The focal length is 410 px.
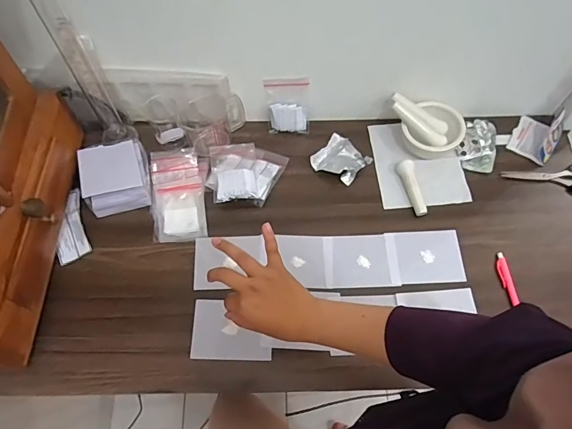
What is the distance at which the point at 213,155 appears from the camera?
68.3 centimetres

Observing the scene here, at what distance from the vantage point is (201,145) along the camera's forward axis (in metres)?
0.692

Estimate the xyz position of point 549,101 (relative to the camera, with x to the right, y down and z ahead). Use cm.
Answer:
(44.4, -18.7, 71.2)

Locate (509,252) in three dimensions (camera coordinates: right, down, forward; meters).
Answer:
(0.331, 0.058, 0.602)

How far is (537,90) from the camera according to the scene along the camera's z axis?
2.373 ft

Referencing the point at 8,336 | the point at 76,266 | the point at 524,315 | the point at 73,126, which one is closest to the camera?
the point at 524,315

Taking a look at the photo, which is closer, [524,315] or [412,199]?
[524,315]

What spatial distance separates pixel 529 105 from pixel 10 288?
846 millimetres

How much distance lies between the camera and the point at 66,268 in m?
0.605

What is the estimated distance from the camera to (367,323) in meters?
0.402

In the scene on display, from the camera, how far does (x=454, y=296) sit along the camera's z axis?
576 mm

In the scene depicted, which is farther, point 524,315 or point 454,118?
point 454,118

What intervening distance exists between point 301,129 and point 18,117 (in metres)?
0.402

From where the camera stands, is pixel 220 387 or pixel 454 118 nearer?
pixel 220 387

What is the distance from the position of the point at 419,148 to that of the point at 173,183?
0.399m

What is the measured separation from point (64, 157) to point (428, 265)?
0.557m

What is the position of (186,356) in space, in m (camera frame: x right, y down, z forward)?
(-0.136, 0.195, 0.550)

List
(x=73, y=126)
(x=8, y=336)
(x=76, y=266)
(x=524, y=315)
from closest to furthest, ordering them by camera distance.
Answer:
(x=524, y=315)
(x=8, y=336)
(x=76, y=266)
(x=73, y=126)

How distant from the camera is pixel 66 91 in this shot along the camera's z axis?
2.119 feet

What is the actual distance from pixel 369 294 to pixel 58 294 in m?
0.443

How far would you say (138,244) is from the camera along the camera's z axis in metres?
0.631

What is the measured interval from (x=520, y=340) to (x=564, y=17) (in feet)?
1.928

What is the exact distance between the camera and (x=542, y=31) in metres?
0.692
